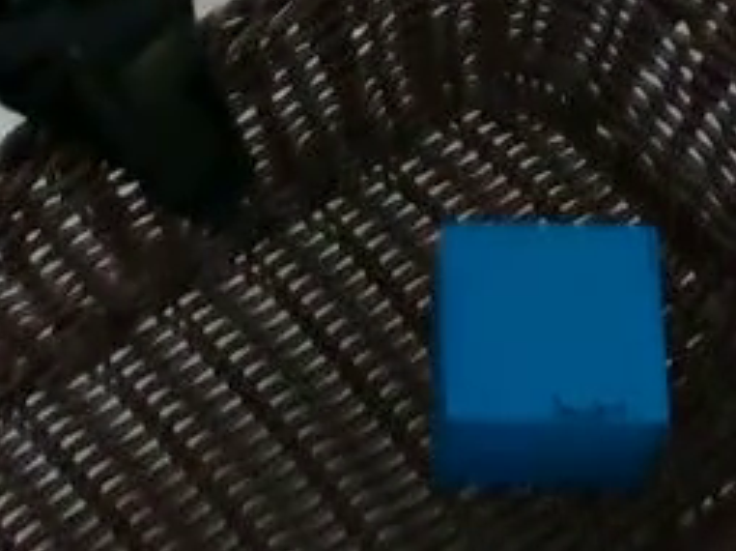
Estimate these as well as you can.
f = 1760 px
Right or left: which way would the blue cube @ (549, 308) need to move to be horizontally centred in the frame?
Answer: Left
Given a 10 cm finger opening, is the blue cube @ (549, 308) too wide? (Y/N)
Answer: N
